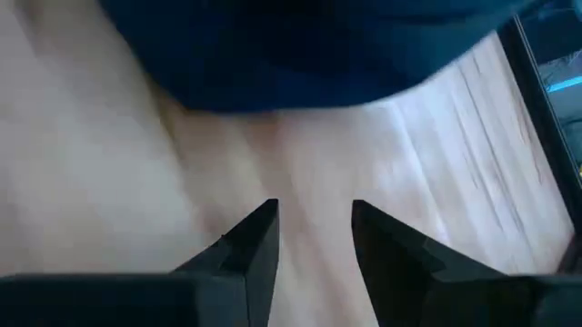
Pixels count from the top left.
Which is at less depth: the spot at column 326, row 262 or the spot at column 82, row 143? Reply in plain English. For the spot at column 326, row 262 versus the spot at column 82, row 143, closer to the camera is the spot at column 82, row 143.
Of the spot at column 177, row 221 and the spot at column 424, row 283, which lies nearer to the camera? Reply in plain English. When the spot at column 177, row 221 and the spot at column 424, row 283 are compared by distance to the camera, the closer is the spot at column 424, row 283.
Distance of the spot at column 384, row 292 from the lens? Reply in plain English. The estimated depth of the spot at column 384, row 292 from the camera is 3 inches.
Estimate depth: the spot at column 121, row 203. Reply in plain English. The distance between the lens and the spot at column 121, row 203 is 5 inches.
Tell me how far it is between the spot at column 177, row 221 and the spot at column 121, row 203. Reply in plain English. The estimated distance from the spot at column 121, row 203 to the spot at column 177, row 221 is 1 inch.
